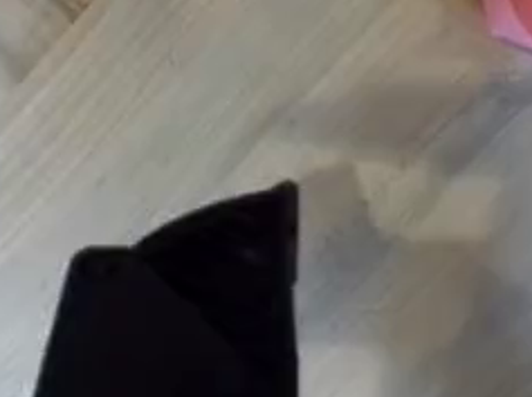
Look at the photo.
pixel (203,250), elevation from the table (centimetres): 18
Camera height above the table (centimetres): 32
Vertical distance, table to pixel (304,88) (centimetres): 0
